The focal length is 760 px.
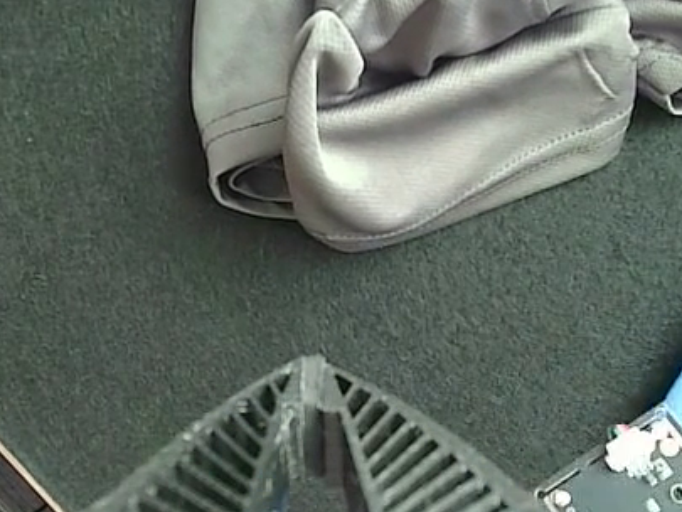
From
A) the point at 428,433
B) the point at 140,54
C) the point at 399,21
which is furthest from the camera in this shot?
the point at 140,54

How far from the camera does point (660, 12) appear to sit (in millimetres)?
221

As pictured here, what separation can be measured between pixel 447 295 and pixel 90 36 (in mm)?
146

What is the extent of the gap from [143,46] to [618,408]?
20.0cm

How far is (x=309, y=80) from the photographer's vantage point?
0.188m

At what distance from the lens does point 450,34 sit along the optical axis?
0.192m

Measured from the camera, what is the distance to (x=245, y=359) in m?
0.275

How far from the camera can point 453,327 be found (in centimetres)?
26.3

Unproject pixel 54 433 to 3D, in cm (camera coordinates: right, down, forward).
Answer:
(-10.7, 6.7, 29.5)

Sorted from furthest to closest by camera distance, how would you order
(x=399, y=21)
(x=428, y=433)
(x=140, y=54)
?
(x=140, y=54), (x=399, y=21), (x=428, y=433)

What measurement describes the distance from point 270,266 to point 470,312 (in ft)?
0.233

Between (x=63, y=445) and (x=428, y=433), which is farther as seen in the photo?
(x=63, y=445)

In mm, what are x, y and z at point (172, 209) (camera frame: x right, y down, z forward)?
(-58, -16, 269)

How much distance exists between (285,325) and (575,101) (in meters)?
0.122

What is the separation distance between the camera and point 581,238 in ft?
0.824

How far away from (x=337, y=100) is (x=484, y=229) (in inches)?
3.05

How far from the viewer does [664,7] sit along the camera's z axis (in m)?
0.221

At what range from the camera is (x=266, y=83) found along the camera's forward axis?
0.236 meters

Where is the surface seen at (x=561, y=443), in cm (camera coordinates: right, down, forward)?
(7.7, 6.6, 26.1)

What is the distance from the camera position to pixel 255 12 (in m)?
0.231

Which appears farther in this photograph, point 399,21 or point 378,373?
point 378,373

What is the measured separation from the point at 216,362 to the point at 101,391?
0.046 m

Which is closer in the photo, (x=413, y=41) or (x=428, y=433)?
(x=428, y=433)
